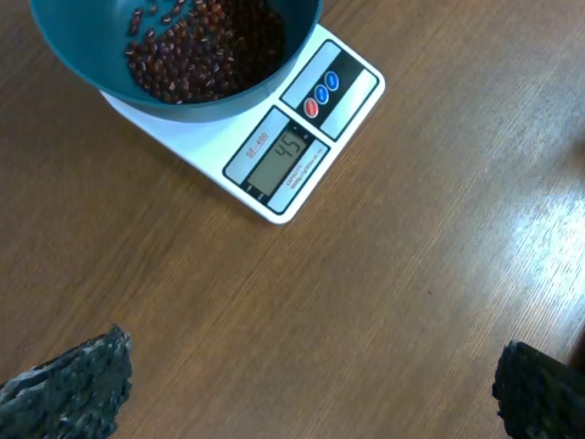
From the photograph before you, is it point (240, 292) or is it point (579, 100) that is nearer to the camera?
point (240, 292)

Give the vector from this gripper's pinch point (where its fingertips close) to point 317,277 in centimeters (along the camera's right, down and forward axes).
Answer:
(1.4, 1.1, 21.4)

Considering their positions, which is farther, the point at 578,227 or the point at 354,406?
the point at 578,227

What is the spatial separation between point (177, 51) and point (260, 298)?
0.19 meters

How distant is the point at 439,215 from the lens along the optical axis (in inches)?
12.61

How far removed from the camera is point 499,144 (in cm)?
33.3

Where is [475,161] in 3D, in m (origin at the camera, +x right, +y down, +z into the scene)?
(0.158, -0.050, 0.329)

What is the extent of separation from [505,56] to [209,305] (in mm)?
338

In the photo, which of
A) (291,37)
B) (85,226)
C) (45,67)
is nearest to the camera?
(291,37)

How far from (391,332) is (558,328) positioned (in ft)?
0.46

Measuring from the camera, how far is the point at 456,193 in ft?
1.06

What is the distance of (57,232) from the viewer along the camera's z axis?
12.22 inches

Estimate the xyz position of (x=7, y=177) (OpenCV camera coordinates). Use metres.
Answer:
(-0.218, -0.032, 0.317)

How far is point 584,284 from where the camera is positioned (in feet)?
1.03

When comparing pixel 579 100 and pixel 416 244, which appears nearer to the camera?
pixel 416 244

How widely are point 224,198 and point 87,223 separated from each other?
105mm

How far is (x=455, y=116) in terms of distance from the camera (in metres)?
0.34

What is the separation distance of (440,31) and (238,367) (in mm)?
335

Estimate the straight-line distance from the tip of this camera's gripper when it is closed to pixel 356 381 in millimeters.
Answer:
224

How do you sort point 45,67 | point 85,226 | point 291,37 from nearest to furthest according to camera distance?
1. point 291,37
2. point 85,226
3. point 45,67

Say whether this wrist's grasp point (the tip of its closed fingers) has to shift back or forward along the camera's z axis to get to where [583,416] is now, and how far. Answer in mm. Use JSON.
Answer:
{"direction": "back", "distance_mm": 29}

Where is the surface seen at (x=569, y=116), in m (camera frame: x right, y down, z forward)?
(0.251, -0.094, 0.340)

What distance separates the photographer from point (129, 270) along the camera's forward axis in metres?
0.31

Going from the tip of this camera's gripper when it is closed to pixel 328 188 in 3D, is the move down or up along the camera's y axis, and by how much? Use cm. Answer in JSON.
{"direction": "up", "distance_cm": 5.9}

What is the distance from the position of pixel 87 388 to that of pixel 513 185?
1.124 ft

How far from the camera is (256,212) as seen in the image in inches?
11.87

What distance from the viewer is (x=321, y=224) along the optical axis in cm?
31.6
